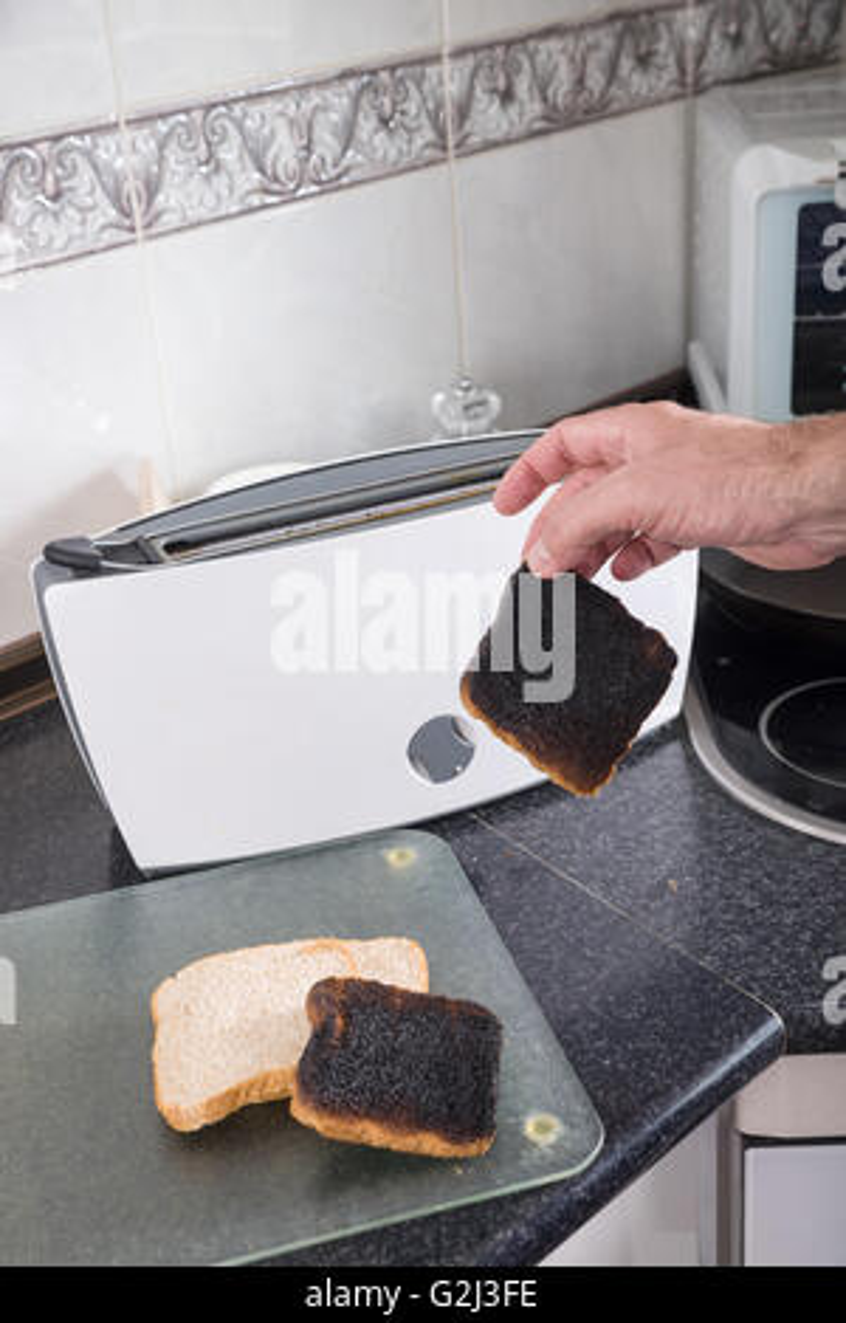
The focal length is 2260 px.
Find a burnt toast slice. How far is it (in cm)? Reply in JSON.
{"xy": [593, 700], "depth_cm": 115.9}
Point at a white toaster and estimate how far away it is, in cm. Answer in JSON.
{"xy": [272, 596], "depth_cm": 112.2}
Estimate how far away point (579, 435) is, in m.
1.141
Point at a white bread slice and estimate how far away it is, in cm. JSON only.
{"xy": [255, 1019], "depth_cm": 107.3}
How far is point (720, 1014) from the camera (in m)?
1.081
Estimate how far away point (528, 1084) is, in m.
1.045
